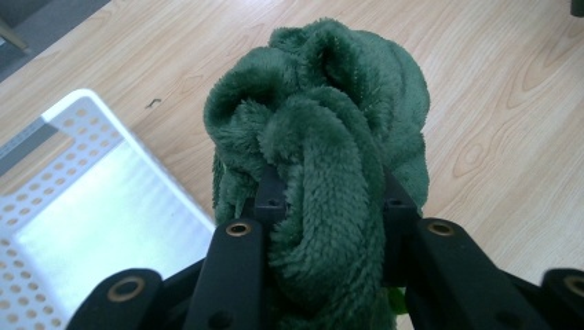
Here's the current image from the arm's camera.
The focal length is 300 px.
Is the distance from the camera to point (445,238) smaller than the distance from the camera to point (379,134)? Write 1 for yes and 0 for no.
1

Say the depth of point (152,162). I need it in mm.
235 mm

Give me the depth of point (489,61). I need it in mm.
323 mm

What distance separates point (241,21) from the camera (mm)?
367 mm

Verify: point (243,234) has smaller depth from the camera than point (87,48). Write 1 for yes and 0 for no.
1

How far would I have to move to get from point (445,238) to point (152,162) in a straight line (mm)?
222 mm

